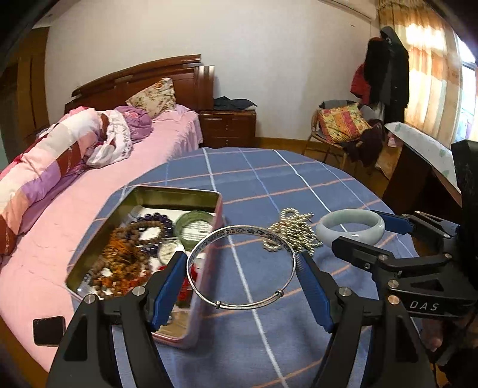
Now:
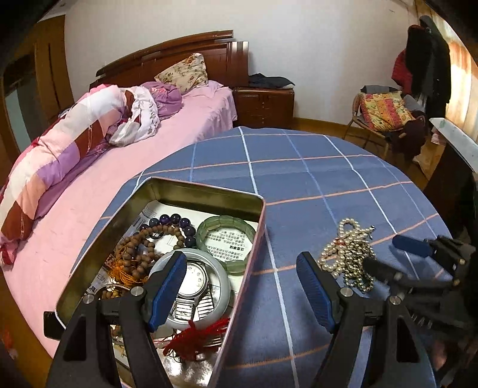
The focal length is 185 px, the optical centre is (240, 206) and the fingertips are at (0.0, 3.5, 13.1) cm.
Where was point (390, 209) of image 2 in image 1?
[330, 200]
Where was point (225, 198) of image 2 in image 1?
[195, 198]
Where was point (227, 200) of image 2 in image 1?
[196, 199]
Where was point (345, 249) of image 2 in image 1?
[286, 228]
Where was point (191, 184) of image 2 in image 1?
[170, 188]
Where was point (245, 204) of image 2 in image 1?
[210, 201]
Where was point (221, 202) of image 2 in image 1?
[191, 202]
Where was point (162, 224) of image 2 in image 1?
[146, 220]
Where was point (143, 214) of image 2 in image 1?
[130, 215]
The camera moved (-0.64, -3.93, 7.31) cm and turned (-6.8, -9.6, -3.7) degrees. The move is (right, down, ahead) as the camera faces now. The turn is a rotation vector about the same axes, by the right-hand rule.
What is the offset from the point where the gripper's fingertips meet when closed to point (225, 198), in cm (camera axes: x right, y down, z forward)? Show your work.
Same point in image 1: (195, 198)
Lens distortion: small
Corrected for the turn = (195, 198) rotated by (6.8, 9.6, 3.7) degrees = (228, 174)
Shift in y = 174 - 198 = -24 px
Pixels from centre = 174 - 206 = -32 px
Depth = (focal length * move down - pixels from centre * move ahead) / shift = (185 * (-3.93) - (-32) * 7.31) / (-24) = (-727.05 - (-233.92)) / (-24) = -493.13 / (-24) = 20.5 cm
Right of the camera = (x - centre x) * depth / focal length = (225 - 240) * 20.5 / 185 = -1.7 cm
Down from the camera = (y - centre y) * depth / focal length = (198 - 206) * 20.5 / 185 = -0.9 cm
From the fingertips = (right, down, depth) - fingertips = (-1.7, -0.9, 20.5) - (0.0, 3.5, 13.1) = (-1.7, -4.4, 7.4) cm
Between the fingers? no
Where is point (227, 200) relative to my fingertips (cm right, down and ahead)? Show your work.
Same point in image 1: (196, 199)
Lens distortion: small
Corrected for the turn = (196, 199) rotated by (6.8, 9.6, 3.7) degrees = (229, 175)
Shift in y = 175 - 200 = -25 px
Pixels from centre = 175 - 206 = -31 px
Depth = (focal length * move down - pixels from centre * move ahead) / shift = (185 * (-3.93) - (-31) * 7.31) / (-25) = (-727.05 - (-226.61)) / (-25) = -500.44 / (-25) = 20.0 cm
Right of the camera = (x - centre x) * depth / focal length = (227 - 240) * 20.0 / 185 = -1.4 cm
Down from the camera = (y - centre y) * depth / focal length = (200 - 206) * 20.0 / 185 = -0.6 cm
From the fingertips = (right, down, depth) - fingertips = (-1.4, -0.6, 20.0) - (0.0, 3.5, 13.1) = (-1.4, -4.1, 6.9) cm
Between the fingers? no
